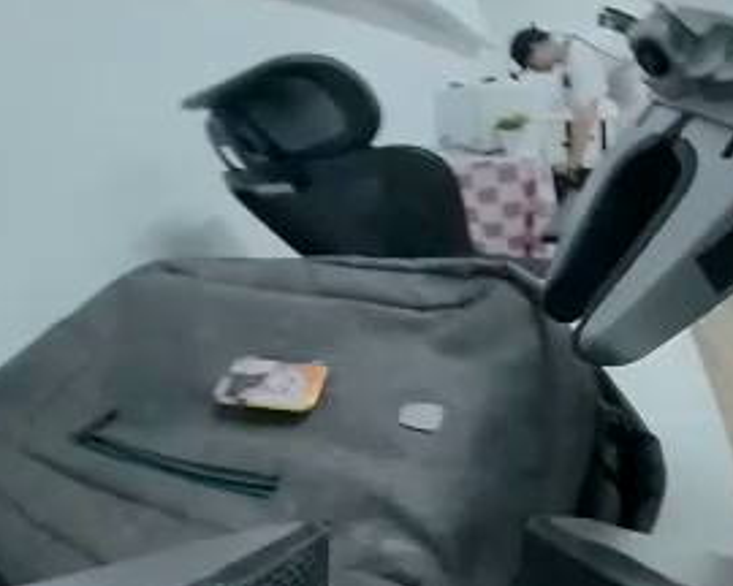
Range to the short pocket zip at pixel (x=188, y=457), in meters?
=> 0.220 m
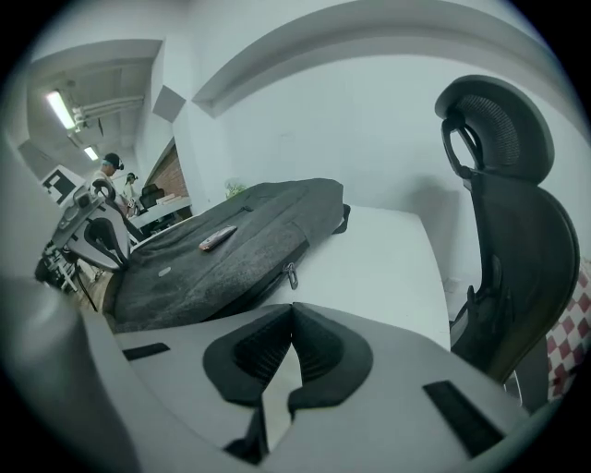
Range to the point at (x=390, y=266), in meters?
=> 0.176 m
